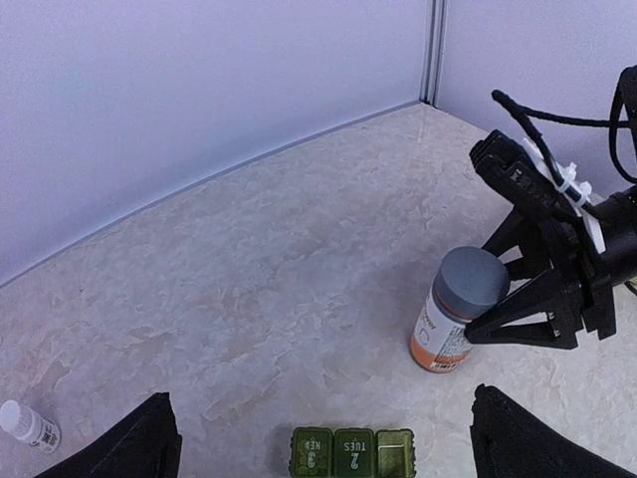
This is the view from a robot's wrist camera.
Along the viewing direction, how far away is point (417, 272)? ~0.36 meters
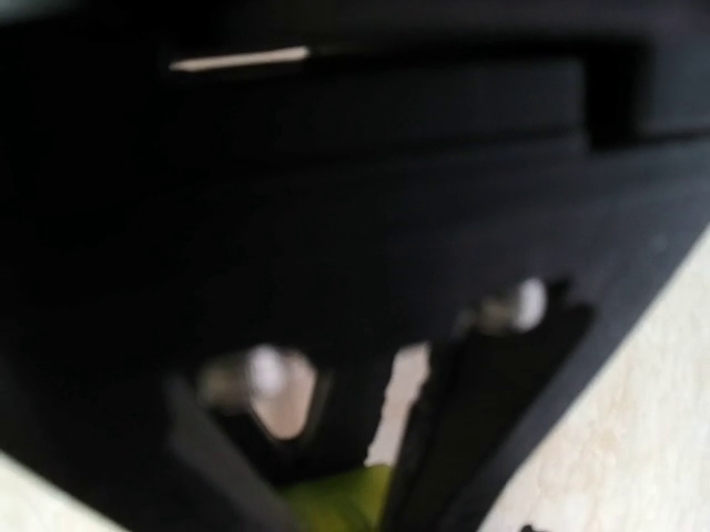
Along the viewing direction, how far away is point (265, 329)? ~0.04 meters
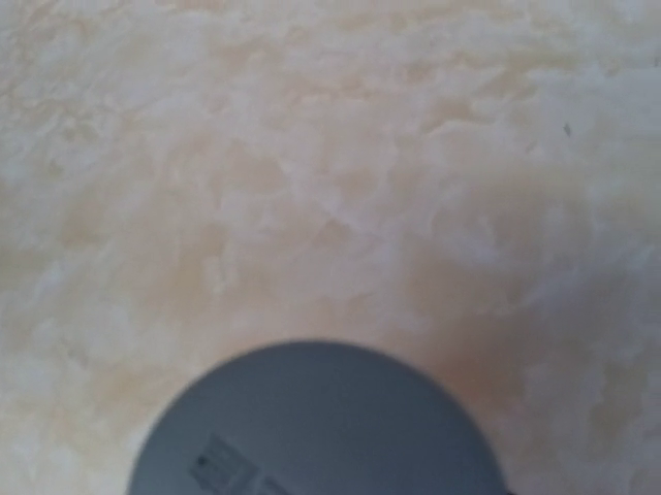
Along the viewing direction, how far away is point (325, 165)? ~0.20 meters
